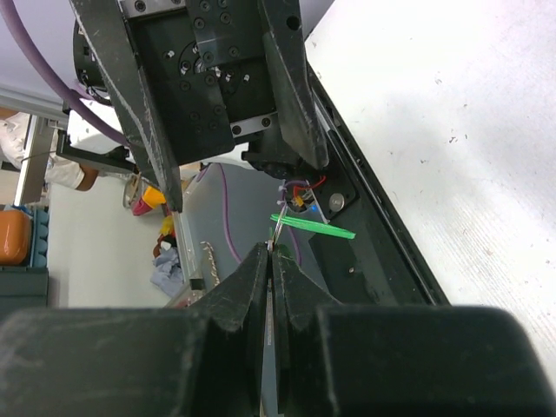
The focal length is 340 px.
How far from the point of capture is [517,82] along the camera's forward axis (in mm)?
370

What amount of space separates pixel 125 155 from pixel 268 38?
40.4cm

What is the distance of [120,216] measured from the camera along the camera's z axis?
8.944ft

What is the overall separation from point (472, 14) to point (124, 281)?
2.491m

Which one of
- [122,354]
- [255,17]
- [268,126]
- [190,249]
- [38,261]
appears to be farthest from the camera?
[38,261]

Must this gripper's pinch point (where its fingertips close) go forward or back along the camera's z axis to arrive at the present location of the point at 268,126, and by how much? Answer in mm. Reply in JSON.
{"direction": "forward", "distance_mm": 74}

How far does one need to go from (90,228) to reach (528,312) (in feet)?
8.974

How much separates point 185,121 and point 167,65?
0.032m

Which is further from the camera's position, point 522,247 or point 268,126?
point 522,247

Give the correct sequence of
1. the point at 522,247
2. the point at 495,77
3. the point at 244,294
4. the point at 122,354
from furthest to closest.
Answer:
the point at 495,77, the point at 522,247, the point at 244,294, the point at 122,354

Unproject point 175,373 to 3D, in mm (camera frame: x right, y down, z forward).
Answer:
(-9, 15, 31)

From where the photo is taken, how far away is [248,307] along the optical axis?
0.259 ft

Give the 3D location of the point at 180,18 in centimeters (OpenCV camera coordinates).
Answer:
(-5.4, -10.5, 19.0)

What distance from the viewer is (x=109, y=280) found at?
7.678 feet

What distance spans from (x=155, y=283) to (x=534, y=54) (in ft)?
8.255

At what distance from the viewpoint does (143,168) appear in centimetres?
20.3

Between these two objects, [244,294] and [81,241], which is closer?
[244,294]

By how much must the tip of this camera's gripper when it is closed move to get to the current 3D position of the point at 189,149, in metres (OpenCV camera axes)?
(-0.050, -0.054, 0.061)

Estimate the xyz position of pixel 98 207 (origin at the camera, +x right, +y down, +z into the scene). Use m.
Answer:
(-1.405, -0.001, 2.689)

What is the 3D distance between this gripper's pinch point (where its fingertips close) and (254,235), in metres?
0.559

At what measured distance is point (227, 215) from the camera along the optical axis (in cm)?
79.9

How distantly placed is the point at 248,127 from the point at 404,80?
353mm

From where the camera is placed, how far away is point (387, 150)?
19.28 inches

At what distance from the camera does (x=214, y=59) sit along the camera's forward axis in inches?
7.72

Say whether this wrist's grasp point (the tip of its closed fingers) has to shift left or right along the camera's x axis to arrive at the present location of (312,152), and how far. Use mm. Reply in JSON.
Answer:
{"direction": "right", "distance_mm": 19}

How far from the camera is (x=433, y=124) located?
17.29 inches

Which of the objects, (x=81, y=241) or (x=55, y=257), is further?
(x=81, y=241)
